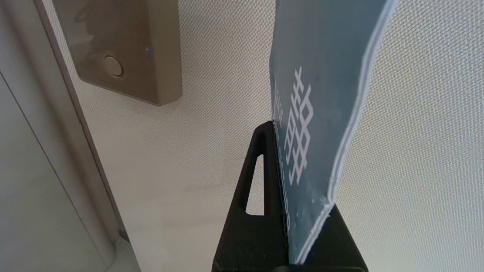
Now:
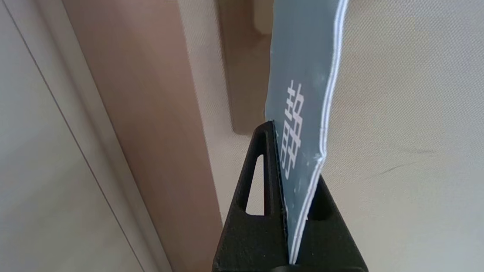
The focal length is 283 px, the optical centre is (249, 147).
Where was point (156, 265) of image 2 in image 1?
[89, 196]
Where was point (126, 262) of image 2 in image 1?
[52, 187]
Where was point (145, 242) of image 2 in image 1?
[78, 172]
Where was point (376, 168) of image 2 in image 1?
[224, 150]
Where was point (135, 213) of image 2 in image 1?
[69, 142]
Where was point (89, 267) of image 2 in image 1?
[6, 185]
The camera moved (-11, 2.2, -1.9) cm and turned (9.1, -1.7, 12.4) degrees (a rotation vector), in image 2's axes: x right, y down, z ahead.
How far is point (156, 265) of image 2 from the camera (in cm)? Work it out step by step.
Same point in image 1: (89, 196)
Lens distortion: small
Corrected for the turn = (89, 196) rotated by (-9.1, 1.7, -12.4) degrees = (112, 277)
Disparity in x = 112 - 156 = -44 px
Pixels from centre = 112 - 249 = -137 px
Depth = (focal length * move right - pixels from centre * move ahead) / disparity = (283 * (-11) - (-137) * (-1.9)) / (-44) = (-3113 - 260.3) / (-44) = -3373.3 / (-44) = 76.7 cm
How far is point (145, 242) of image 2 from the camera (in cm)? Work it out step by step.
Same point in image 1: (78, 172)
Lens distortion: small
Corrected for the turn = (78, 172) rotated by (-9.1, 1.7, -12.4) degrees = (97, 254)
Disparity in x = 97 - 145 = -48 px
Pixels from centre = 97 - 249 = -152 px
Depth = (focal length * move right - pixels from centre * move ahead) / disparity = (283 * (-11) - (-152) * (-1.9)) / (-48) = (-3113 - 288.8) / (-48) = -3401.8 / (-48) = 70.9 cm
